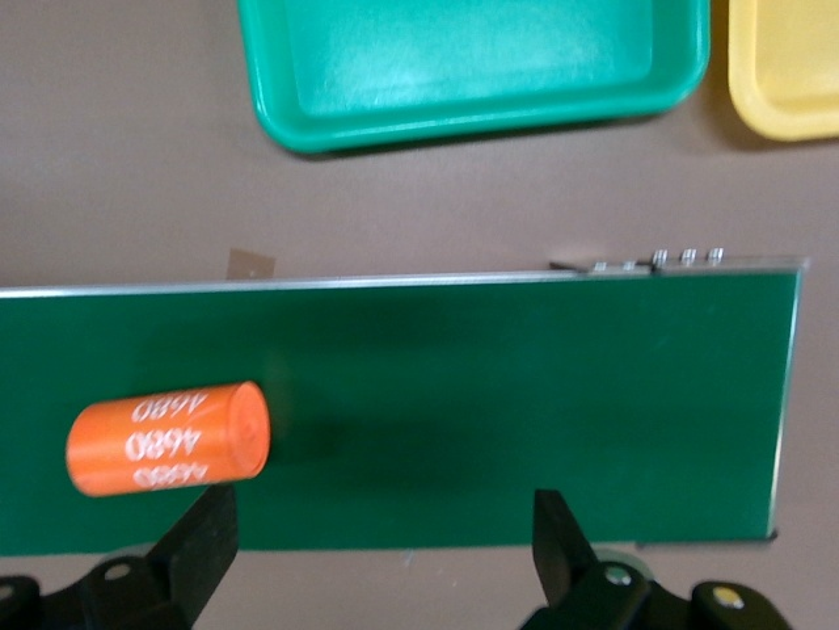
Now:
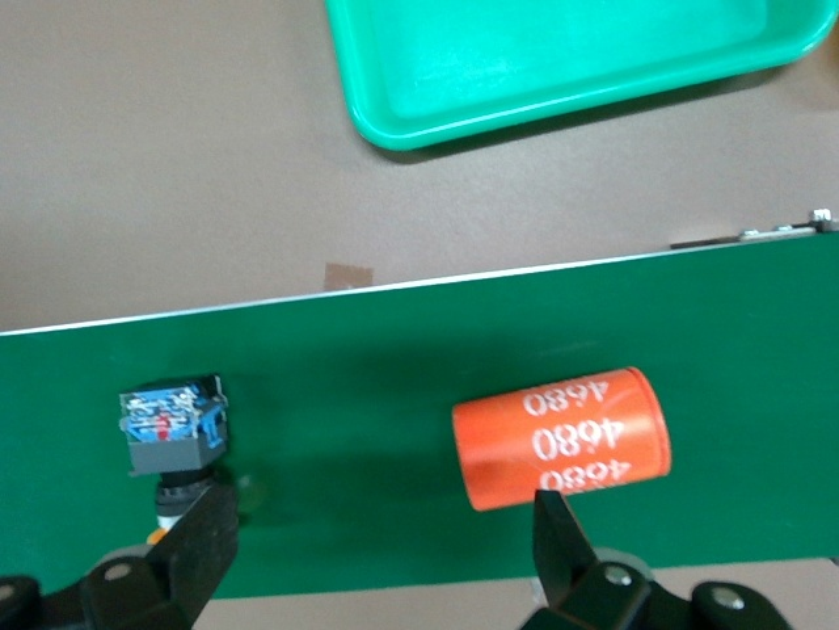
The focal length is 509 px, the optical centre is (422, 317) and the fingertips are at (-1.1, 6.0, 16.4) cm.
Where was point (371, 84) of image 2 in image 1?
[279, 83]
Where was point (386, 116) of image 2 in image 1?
[292, 115]
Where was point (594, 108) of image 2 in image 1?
[488, 131]
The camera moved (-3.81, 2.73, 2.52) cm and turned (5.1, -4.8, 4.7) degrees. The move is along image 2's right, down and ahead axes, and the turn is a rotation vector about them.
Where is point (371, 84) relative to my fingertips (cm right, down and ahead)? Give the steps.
Same point in image 1: (279, 83)
Lens distortion: small
Without the rotation = (279, 83) rotated by (-5.1, 4.8, -4.7) degrees = (312, 150)
Disparity in y = 150 − 84 = 66 px
Pixels from centre = 150 − 317 = -167 px
Depth = (focal length × move down − pixels from centre × move ahead) / disparity = (509 × 2.73 − (-167) × 2.52) / 66 = (1389.57 − (-420.84)) / 66 = 1810.41 / 66 = 27.4 cm
Right of the camera = (x − centre x) × depth / focal length = (371 − 422) × 27.4 / 509 = -2.7 cm
Down from the camera = (y − centre y) × depth / focal length = (84 − 317) × 27.4 / 509 = -12.5 cm
Offset = (right, down, depth) − fingertips = (-2.7, -12.5, 27.4) − (-1.1, 6.0, 16.4) = (-1.6, -18.5, 11.0) cm
Between the fingers? no
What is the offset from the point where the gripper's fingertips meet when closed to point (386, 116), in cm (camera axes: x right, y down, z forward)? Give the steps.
Same point in image 1: (292, 115)
Lens distortion: small
Without the rotation = (292, 115) rotated by (-5.1, 4.8, -4.7) degrees = (326, 178)
Disparity in y = 178 − 116 = 62 px
Pixels from centre = 178 − 317 = -139 px
Depth = (focal length × move down − pixels from centre × move ahead) / disparity = (509 × 2.73 − (-139) × 2.52) / 62 = (1389.57 − (-350.28)) / 62 = 1739.85 / 62 = 28.1 cm
Right of the camera = (x − centre x) × depth / focal length = (386 − 422) × 28.1 / 509 = -2.0 cm
Down from the camera = (y − centre y) × depth / focal length = (116 − 317) × 28.1 / 509 = -11.1 cm
Offset = (right, down, depth) − fingertips = (-2.0, -11.1, 28.1) − (-1.1, 6.0, 16.4) = (-0.9, -17.1, 11.7) cm
Between the fingers? no
